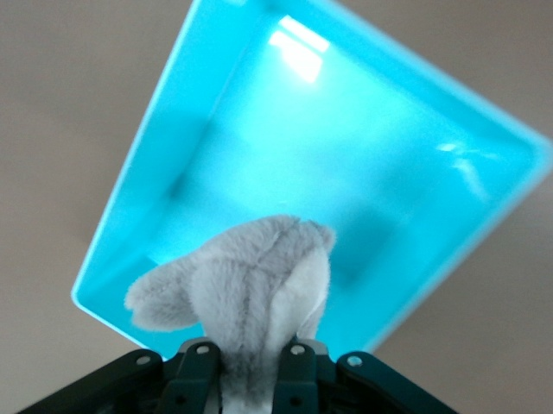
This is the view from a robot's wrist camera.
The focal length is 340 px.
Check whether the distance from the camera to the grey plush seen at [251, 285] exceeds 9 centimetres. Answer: Yes
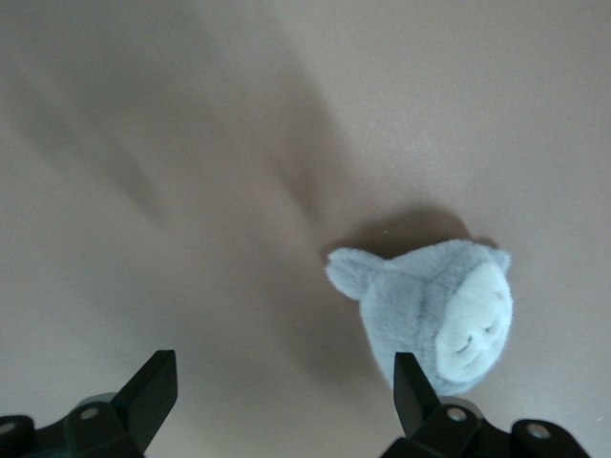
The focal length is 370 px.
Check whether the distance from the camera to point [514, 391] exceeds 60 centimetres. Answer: No
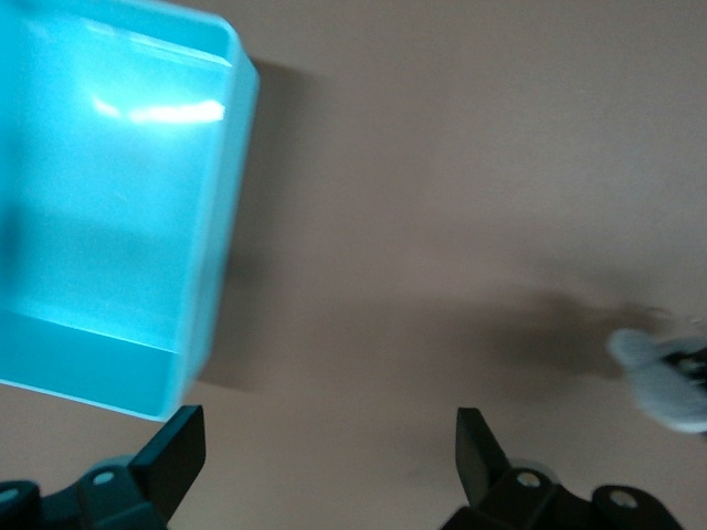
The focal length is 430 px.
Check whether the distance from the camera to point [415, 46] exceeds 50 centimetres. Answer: No
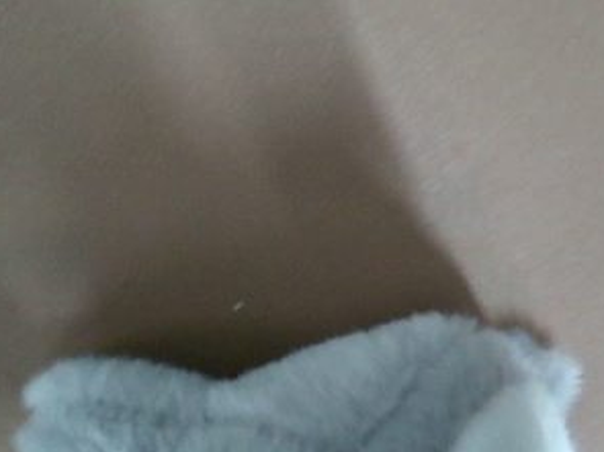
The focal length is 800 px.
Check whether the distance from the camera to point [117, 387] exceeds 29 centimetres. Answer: No
